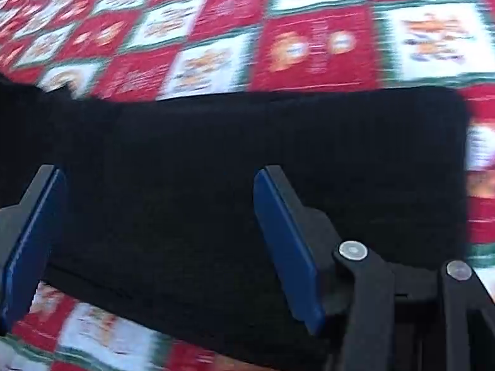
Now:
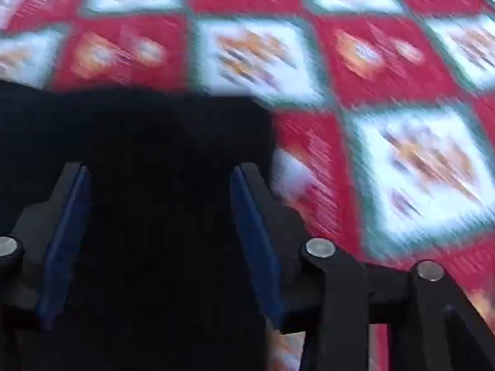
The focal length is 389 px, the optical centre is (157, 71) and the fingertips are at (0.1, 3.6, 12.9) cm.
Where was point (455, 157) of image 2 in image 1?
out of view
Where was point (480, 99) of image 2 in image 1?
out of view
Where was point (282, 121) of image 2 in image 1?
[472, 97]
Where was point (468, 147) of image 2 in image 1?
out of view
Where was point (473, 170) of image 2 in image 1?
out of view
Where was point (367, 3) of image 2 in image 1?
out of view
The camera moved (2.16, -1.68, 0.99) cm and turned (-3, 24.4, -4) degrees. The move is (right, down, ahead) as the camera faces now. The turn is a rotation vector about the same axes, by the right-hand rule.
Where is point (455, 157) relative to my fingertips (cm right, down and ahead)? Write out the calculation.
In image 1: out of view, so can't triangulate
Depth by eye ≈ 16.8 cm
Right of the camera ≈ 16.9 cm
Down from the camera ≈ 4.8 cm
Offset = (right, down, depth) - fingertips = (16.9, 4.8, 16.8) - (0.1, 3.6, 12.9) = (16.8, 1.2, 3.9) cm
Between the fingers? no
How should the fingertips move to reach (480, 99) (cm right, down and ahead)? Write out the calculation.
In image 1: out of view, so can't triangulate
Depth by eye ≈ 19.0 cm
Right of the camera ≈ 21.3 cm
Down from the camera ≈ 1.9 cm
Offset = (right, down, depth) - fingertips = (21.3, 1.9, 19.0) - (0.1, 3.6, 12.9) = (21.2, -1.7, 6.1) cm
Between the fingers? no
